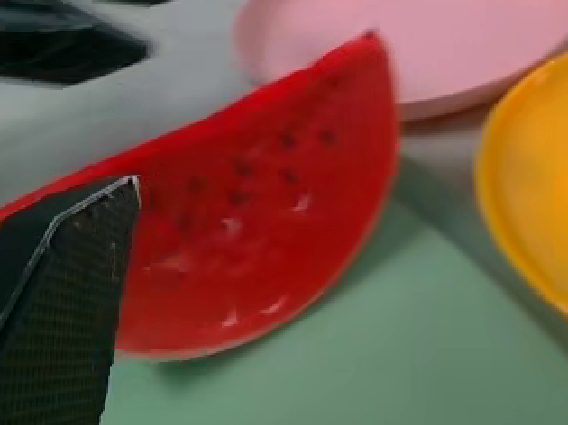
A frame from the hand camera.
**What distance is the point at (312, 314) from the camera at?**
26 centimeters.

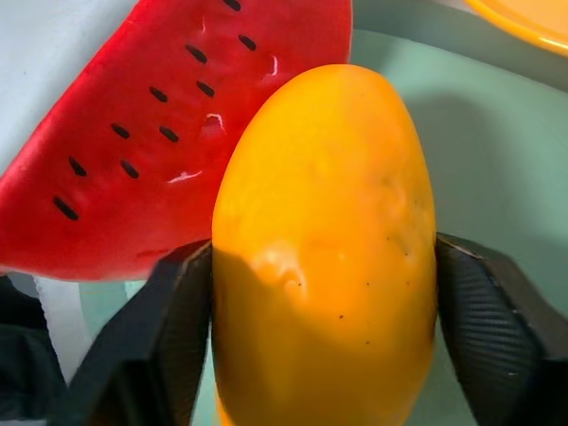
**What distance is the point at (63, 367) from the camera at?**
17 centimeters.

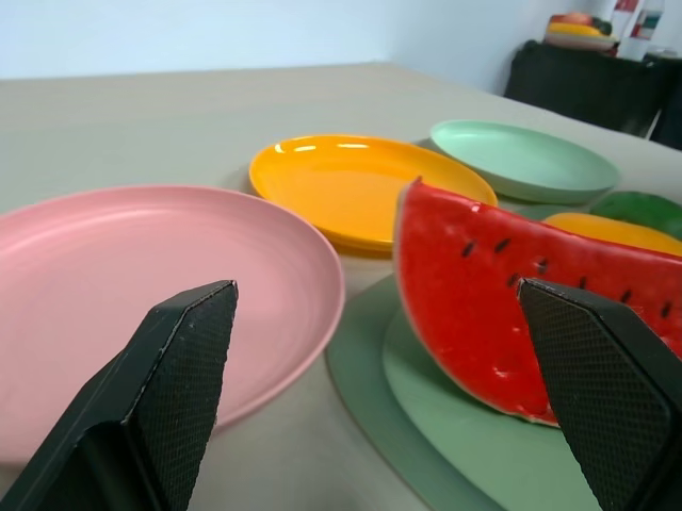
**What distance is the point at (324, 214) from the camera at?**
30 centimeters.

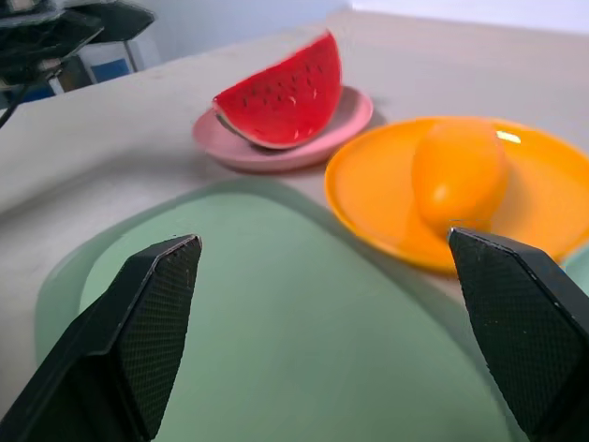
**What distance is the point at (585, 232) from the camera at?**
22 centimeters.

